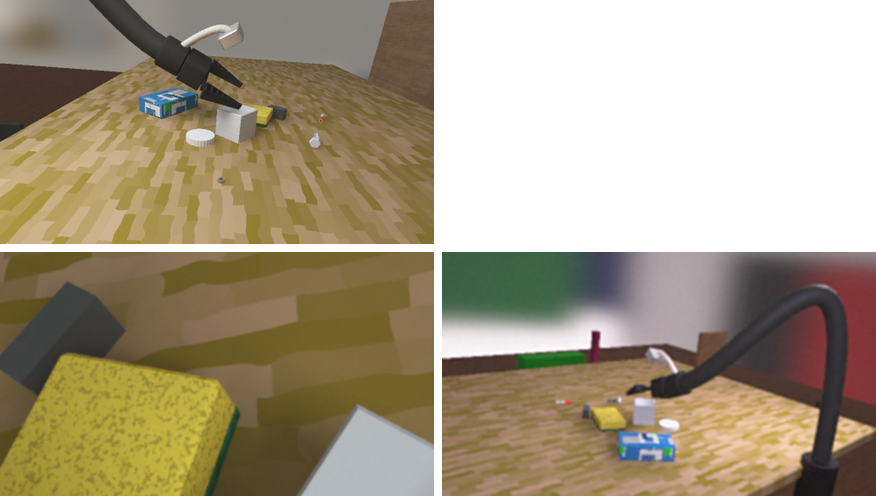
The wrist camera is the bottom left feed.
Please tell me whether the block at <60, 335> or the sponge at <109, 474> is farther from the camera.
the block
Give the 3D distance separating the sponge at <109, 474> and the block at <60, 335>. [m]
0.067 m
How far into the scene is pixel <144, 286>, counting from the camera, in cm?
25.7 cm
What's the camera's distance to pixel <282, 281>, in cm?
23.3 cm
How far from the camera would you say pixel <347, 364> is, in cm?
20.4 cm
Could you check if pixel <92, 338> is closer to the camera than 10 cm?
no
